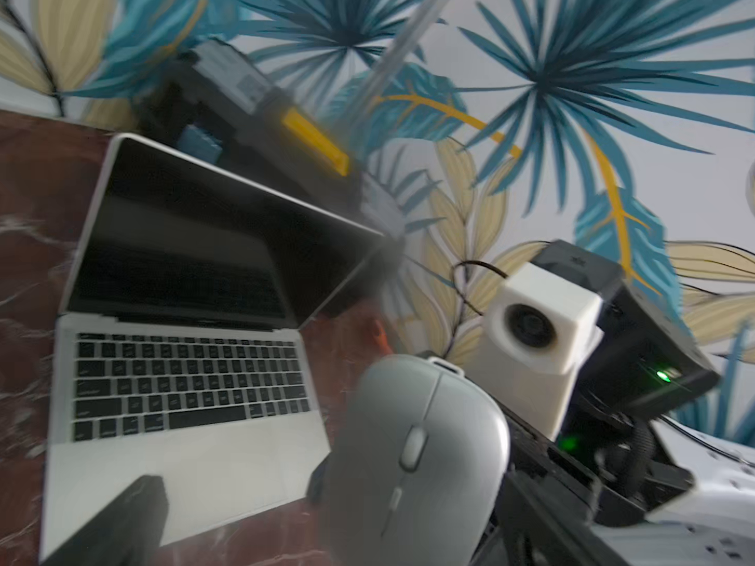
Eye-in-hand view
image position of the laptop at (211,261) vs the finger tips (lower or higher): Higher.
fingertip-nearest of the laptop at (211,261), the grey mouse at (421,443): The grey mouse.
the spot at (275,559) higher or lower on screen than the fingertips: Lower.
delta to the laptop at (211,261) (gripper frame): Left 0.126 m, down 0.055 m and forward 0.280 m.
